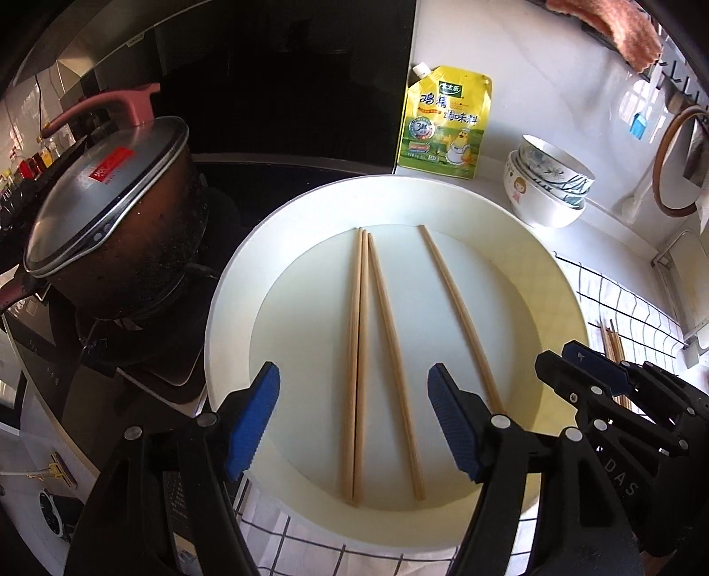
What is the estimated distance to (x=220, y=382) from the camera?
0.462 ft

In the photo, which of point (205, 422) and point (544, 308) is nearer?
point (205, 422)

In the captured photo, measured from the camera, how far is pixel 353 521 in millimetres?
121

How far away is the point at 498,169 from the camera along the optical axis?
1.199 ft

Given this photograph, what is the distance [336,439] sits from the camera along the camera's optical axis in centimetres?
17.2

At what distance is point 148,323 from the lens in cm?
19.6

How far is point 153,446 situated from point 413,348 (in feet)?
0.62

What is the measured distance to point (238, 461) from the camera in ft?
0.22

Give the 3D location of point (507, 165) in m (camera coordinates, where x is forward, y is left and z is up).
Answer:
(0.307, -0.218, 0.185)

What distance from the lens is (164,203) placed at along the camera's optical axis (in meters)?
0.15

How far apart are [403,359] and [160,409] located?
0.23 m

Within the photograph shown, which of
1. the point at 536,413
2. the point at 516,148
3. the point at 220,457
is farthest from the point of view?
the point at 516,148

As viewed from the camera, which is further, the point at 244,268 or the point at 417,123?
the point at 417,123

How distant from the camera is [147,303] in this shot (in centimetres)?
17.8

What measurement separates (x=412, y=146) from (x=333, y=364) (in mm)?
337

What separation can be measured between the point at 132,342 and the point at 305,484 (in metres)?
0.19

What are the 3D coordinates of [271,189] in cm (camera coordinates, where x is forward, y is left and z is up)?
(35.1, 11.5, 15.2)

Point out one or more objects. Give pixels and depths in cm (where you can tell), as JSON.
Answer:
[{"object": "glass lid", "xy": [111, 221]}, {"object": "yellow seasoning pouch", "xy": [443, 119], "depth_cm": 32.2}, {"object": "single chopstick", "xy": [392, 354], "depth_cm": 20.4}, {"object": "wide cream plate", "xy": [230, 310], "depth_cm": 17.5}]
